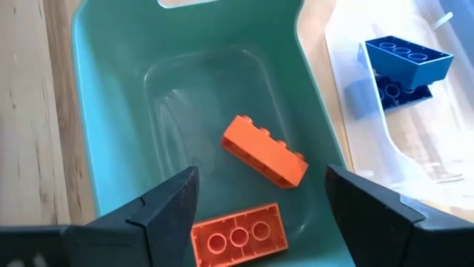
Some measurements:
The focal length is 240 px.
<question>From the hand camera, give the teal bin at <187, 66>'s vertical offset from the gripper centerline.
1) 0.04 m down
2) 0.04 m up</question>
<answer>2) 0.04 m up</answer>
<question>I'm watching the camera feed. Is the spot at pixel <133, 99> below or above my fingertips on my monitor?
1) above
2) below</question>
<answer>1) above</answer>
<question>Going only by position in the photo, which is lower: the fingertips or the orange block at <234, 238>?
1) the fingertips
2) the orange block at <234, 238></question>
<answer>2) the orange block at <234, 238></answer>
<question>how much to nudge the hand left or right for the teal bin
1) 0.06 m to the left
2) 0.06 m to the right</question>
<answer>1) 0.06 m to the left</answer>
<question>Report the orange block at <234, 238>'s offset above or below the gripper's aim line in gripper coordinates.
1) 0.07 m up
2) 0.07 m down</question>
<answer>2) 0.07 m down</answer>
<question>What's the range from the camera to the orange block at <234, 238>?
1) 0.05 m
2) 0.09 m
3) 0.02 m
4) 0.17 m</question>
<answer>4) 0.17 m</answer>
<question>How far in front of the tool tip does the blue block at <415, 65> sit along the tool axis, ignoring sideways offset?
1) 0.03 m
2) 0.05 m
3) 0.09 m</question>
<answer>3) 0.09 m</answer>
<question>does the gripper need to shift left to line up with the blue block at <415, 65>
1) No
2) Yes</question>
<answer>1) No</answer>
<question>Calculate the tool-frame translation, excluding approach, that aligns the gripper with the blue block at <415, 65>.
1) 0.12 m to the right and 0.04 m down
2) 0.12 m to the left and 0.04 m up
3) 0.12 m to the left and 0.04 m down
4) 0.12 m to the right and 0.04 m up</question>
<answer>4) 0.12 m to the right and 0.04 m up</answer>
